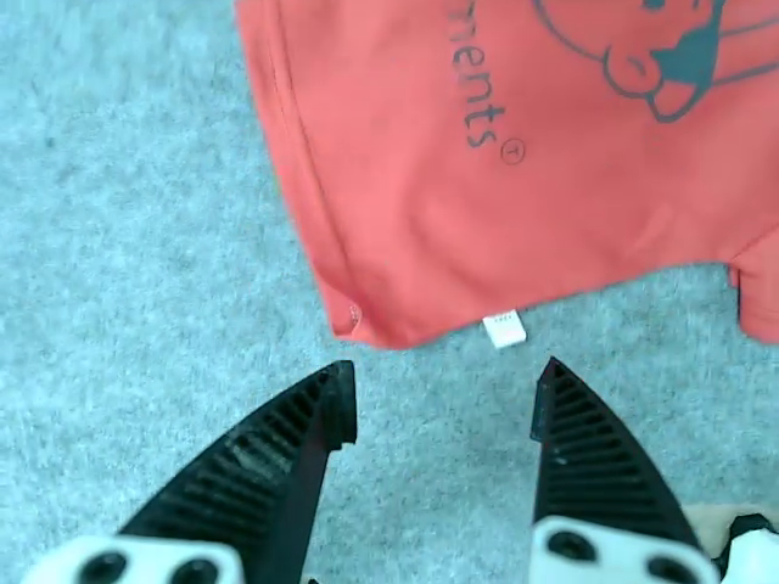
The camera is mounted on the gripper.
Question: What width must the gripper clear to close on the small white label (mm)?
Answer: 17 mm.

